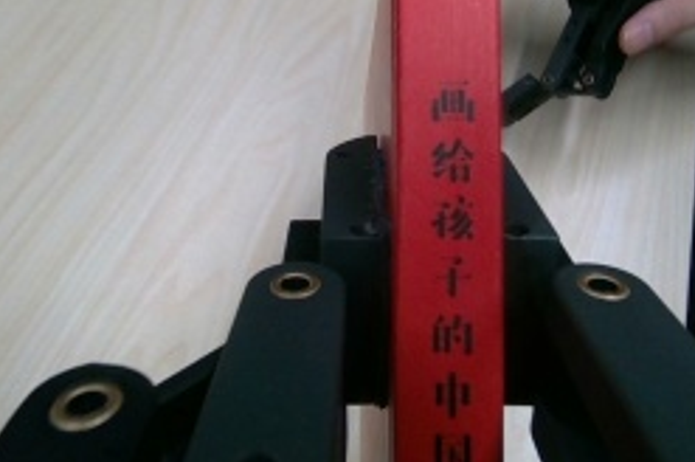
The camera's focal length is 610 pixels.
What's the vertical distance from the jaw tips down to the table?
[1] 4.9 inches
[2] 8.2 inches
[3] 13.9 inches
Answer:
2
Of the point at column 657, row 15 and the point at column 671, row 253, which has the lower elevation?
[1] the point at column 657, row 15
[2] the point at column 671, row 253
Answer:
2
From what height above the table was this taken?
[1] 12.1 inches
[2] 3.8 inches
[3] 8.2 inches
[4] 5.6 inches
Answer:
1
